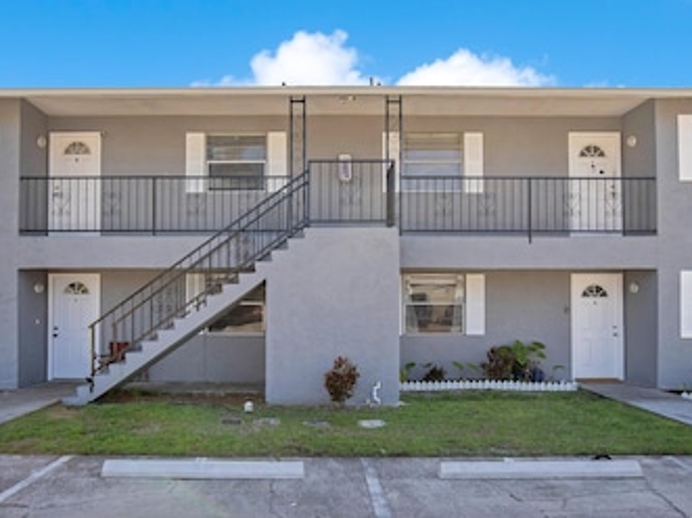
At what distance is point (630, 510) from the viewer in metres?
5.43

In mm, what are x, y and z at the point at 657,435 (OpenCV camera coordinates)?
(3986, 2277, 8093)

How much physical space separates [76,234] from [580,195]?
34.5ft

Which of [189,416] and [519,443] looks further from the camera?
[189,416]

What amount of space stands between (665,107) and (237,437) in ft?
33.5

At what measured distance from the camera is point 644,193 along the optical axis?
504 inches

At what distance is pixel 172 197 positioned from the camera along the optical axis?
12865 millimetres

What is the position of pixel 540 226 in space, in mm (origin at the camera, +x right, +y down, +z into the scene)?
(4074, -672, 13370)

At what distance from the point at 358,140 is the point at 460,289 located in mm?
3781

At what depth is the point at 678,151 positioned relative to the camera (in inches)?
489

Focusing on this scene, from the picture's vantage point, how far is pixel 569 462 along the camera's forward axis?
6653 millimetres

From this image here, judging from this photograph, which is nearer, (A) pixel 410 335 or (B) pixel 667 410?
(B) pixel 667 410

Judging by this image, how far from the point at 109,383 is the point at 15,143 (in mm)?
5304

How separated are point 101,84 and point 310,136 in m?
4.15

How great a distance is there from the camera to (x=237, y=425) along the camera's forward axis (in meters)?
8.51

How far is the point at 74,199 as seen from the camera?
42.0 feet

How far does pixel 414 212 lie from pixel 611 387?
5204 mm

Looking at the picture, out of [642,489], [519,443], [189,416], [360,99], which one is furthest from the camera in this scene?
[360,99]

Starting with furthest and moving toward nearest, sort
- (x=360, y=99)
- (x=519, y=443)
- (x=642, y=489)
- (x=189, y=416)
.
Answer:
(x=360, y=99), (x=189, y=416), (x=519, y=443), (x=642, y=489)

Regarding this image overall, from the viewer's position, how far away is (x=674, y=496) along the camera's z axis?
584 centimetres

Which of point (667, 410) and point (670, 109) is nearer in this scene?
point (667, 410)

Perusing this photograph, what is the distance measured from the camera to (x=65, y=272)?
12.9m

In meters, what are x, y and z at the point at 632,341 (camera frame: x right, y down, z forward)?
(5.96, 1.74, 13.23)
